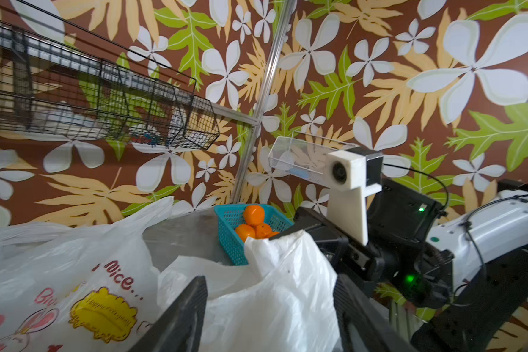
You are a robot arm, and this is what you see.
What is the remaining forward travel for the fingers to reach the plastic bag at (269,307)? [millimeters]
That'd be 17 mm.

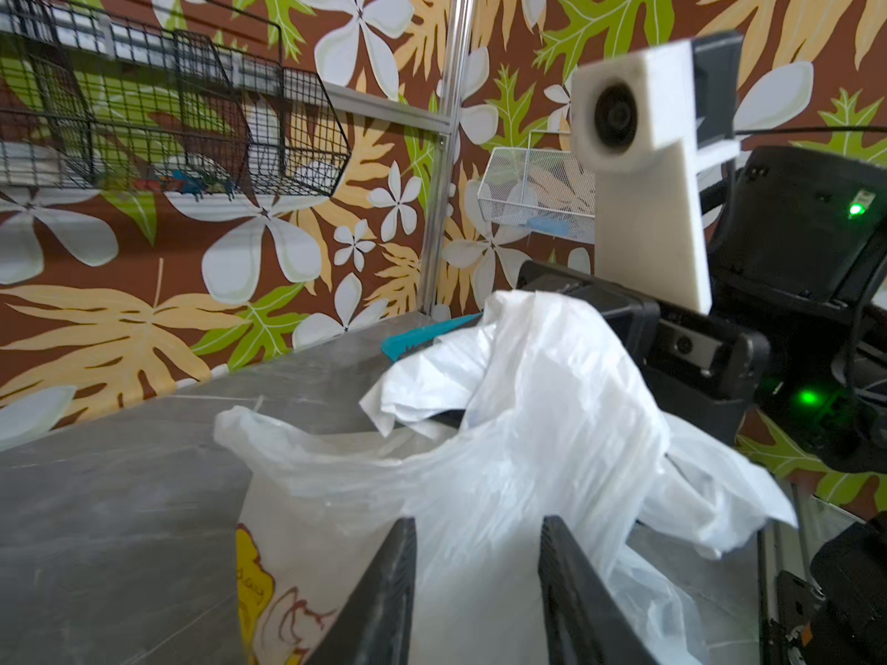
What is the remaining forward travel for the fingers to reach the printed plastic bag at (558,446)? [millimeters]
That'd be 12 mm.

